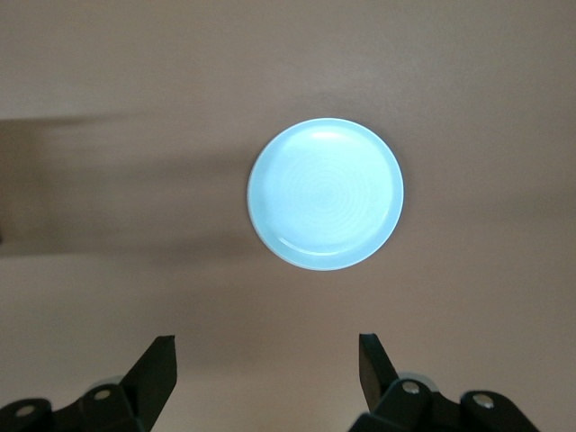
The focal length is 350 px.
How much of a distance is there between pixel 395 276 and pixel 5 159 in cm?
51.8

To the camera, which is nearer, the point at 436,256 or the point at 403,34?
the point at 403,34

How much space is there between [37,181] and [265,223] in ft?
0.97

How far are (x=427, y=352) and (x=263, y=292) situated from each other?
24.9cm

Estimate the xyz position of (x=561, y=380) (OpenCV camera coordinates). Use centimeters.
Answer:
(39.3, 23.6, 50.2)

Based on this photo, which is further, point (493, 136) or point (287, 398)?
point (287, 398)

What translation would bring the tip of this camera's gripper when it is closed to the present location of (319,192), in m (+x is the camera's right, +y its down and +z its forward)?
(0.046, -0.091, 0.268)

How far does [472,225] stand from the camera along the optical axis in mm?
443

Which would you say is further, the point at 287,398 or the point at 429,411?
the point at 287,398

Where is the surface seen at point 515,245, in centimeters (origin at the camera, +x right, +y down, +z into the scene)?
(29.2, 3.6, 44.9)

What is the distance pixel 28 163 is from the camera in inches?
16.95

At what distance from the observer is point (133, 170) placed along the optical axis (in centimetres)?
43.1

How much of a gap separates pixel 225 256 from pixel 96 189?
0.602 feet

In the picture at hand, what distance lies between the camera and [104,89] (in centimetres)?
40.7

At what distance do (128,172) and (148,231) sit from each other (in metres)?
0.08

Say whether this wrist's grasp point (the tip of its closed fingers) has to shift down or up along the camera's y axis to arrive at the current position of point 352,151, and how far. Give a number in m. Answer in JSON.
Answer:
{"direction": "up", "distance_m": 0.139}

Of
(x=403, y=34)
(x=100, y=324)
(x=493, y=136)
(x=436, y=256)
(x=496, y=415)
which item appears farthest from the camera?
(x=100, y=324)

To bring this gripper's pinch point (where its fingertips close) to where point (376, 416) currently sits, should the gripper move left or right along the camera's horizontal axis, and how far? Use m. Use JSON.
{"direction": "right", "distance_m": 0.033}

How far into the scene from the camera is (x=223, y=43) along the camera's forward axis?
392 mm

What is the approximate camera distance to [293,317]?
48.1 cm

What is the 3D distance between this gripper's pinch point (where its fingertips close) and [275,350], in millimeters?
356

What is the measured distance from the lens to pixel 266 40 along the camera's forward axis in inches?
15.40

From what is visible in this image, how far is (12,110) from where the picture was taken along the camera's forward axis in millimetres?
414

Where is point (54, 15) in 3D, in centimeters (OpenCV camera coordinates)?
(-26.4, -22.6, 38.7)

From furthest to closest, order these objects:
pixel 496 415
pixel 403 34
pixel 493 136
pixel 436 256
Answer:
pixel 436 256
pixel 493 136
pixel 403 34
pixel 496 415

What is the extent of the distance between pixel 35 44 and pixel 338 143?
36.7cm

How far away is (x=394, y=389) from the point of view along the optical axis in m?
0.11
